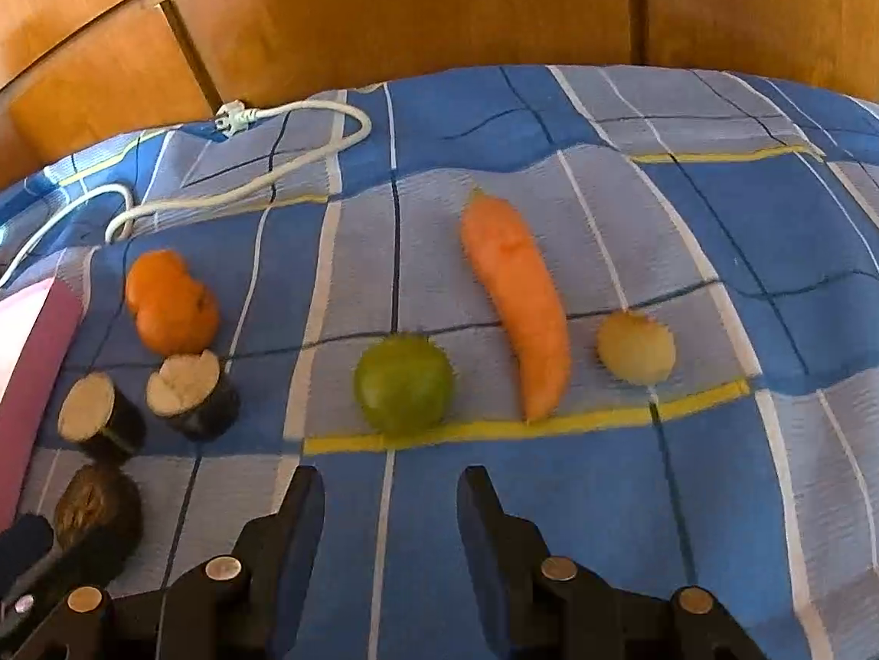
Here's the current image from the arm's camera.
How far back from the lens is the carrot @ (499,244) in cm? Number only.
17.6
How broad is the green fruit @ (401,379) in cm? Number only.
3.2
How long would a straight line from the blue checked cloth @ (792,383) to the green fruit @ (401,379) be in cm? Number only.
15.0
Camera distance of the blue checked cloth @ (792,383) in cm? Number only.
12.9
